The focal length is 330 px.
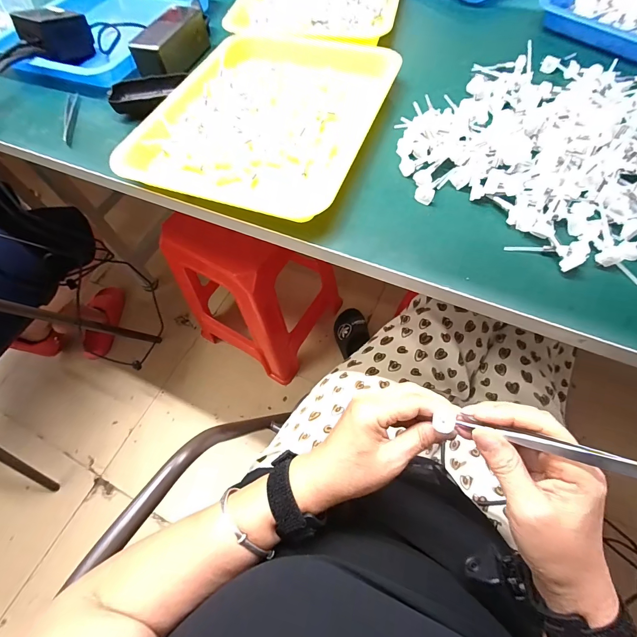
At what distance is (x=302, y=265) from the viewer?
0.96 metres

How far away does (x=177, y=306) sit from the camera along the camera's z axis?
3.935 feet

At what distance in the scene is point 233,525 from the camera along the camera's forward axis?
0.27m

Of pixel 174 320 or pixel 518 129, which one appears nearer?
pixel 518 129

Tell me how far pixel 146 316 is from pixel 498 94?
47.71 inches

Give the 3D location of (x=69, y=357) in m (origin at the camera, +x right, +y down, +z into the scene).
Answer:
(-0.846, 0.133, 1.126)

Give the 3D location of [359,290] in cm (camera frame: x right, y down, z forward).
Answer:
(14.0, -9.8, 115.6)

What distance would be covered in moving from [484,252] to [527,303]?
0.06 m

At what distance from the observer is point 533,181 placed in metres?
0.34

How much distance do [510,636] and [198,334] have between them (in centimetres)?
104.9

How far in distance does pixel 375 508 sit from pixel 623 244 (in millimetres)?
344

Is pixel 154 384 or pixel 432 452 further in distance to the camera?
pixel 154 384

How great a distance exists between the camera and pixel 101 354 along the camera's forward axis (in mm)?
1104

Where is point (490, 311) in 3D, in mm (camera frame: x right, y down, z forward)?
(156, -7, 305)

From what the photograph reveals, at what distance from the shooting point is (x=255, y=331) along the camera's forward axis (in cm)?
82.7

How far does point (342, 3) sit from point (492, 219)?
449 mm

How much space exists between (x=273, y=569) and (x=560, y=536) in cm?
19.9

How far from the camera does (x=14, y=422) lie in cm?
103.6

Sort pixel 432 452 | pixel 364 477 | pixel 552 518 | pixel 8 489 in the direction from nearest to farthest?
pixel 552 518 → pixel 364 477 → pixel 432 452 → pixel 8 489

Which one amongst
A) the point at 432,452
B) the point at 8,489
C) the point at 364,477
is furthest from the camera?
the point at 8,489

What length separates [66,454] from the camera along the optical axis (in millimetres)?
999

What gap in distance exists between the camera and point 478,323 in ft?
1.60

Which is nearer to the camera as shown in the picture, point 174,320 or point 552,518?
point 552,518
